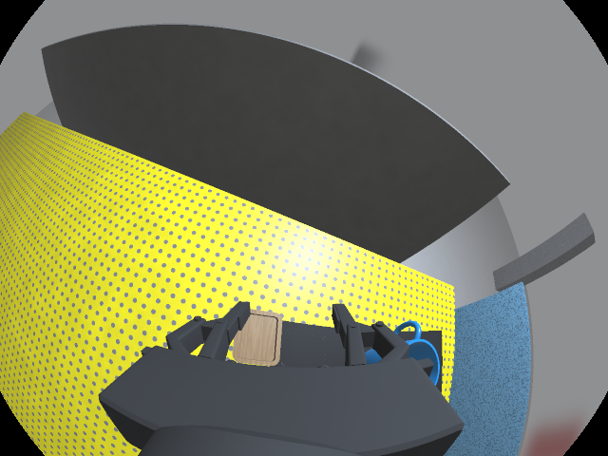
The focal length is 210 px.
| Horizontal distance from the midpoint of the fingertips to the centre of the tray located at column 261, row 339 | 1.6 centimetres |
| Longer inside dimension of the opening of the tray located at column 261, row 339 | 6.8 centimetres |
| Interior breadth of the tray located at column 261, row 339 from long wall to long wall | 5.4 centimetres |
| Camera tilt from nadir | 36° |
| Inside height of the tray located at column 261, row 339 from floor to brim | 1.1 centimetres |
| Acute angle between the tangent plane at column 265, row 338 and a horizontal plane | 0° |
